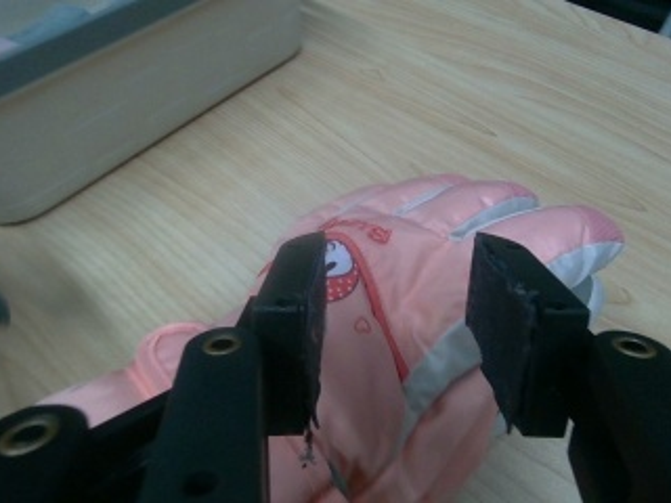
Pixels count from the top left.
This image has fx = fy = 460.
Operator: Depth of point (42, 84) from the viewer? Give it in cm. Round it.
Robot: 22 centimeters.
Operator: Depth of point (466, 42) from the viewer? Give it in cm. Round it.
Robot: Looks like 35 centimeters.
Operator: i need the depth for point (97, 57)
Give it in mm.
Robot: Around 230 millimeters.
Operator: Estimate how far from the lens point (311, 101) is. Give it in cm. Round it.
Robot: About 32 centimeters.
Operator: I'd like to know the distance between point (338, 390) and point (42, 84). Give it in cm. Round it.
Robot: My estimate is 20 centimeters.
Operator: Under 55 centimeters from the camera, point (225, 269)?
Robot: yes
